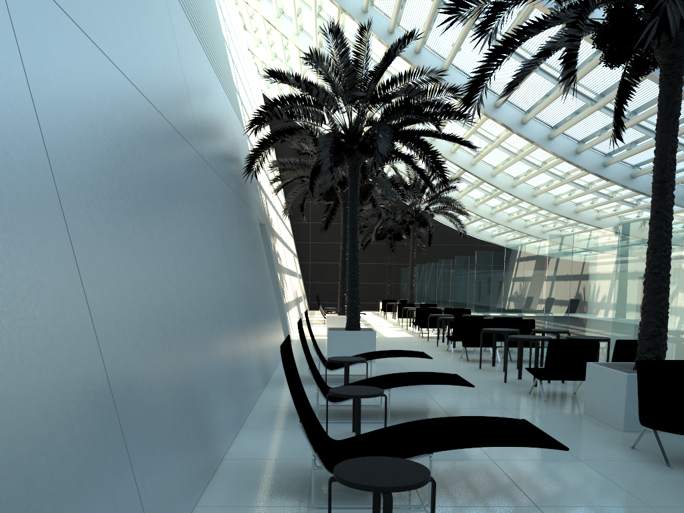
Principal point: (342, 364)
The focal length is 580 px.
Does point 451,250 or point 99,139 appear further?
point 451,250

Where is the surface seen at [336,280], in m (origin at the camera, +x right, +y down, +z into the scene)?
(-0.32, -5.30, 36.71)

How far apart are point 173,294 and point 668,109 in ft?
19.0

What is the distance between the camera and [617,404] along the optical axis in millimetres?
6559

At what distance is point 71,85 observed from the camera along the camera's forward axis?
344cm

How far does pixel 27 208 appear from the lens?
8.43 feet

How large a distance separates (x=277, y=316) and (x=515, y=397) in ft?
22.5

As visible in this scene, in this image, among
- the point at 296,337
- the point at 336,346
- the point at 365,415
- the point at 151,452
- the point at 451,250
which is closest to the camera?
the point at 151,452

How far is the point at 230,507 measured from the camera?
4.10 m

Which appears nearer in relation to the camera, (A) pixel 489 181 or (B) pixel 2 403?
(B) pixel 2 403

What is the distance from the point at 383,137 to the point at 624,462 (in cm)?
748

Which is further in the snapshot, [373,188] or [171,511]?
[373,188]

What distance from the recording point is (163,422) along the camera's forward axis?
12.5 ft

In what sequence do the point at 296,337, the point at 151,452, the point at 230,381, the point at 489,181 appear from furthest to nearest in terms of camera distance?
1. the point at 489,181
2. the point at 296,337
3. the point at 230,381
4. the point at 151,452

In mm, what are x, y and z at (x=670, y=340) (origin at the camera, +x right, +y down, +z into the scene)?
(4773, -346, 8450)

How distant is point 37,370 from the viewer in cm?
237

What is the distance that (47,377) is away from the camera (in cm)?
243

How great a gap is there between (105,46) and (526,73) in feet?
20.2

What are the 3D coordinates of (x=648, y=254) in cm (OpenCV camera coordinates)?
(357, -128, 680)

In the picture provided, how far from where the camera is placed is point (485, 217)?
30.0 m

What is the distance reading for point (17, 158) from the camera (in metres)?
2.58

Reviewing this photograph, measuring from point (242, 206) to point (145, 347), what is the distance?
797cm

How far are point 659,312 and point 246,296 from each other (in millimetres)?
5699
